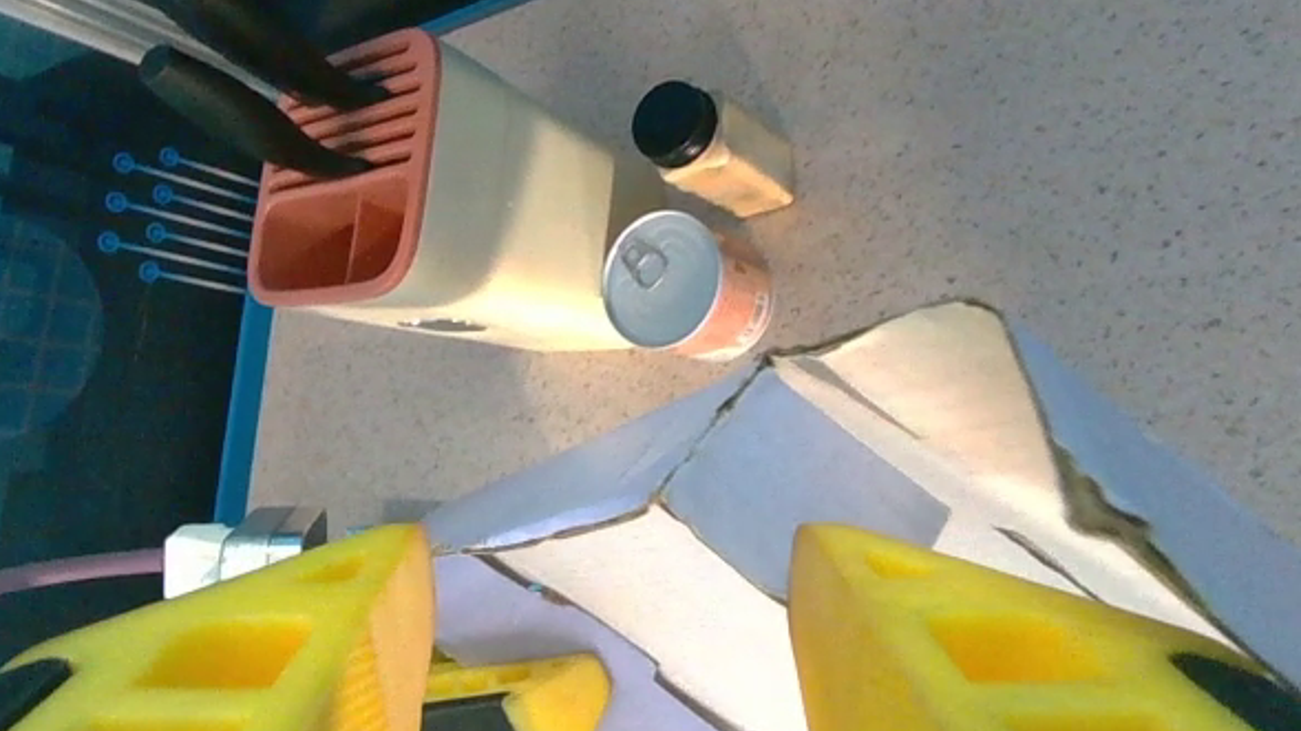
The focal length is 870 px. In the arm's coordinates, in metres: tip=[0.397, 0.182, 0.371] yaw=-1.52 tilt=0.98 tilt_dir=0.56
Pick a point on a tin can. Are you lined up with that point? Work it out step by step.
Tin can: at (685, 288)
Going straight down, the gripper lands at: (1117, 558)
Gap right in the image ≈ -0.165 m
Gap up in the image ≈ 0.137 m
Image right, in the arm's axes = (cos(yaw), sin(yaw)) = (cos(-1.52), sin(-1.52)) = (0.051, -0.999)
Image up, in the arm's axes = (-sin(yaw), cos(yaw)) = (0.999, 0.051)
Move = gap right × image right + gap up × image up = -0.165 × (0.051, -0.999) + 0.137 × (0.999, 0.051) = (0.128, 0.172) m
Target = tip + move = (0.397, 0.182) + (0.128, 0.172) = (0.525, 0.354) m
Distance to move = √(0.128² + 0.172²) = 0.214 m
Lined up (within 0.02 m)? 0.214 ≥ 0.02, so no
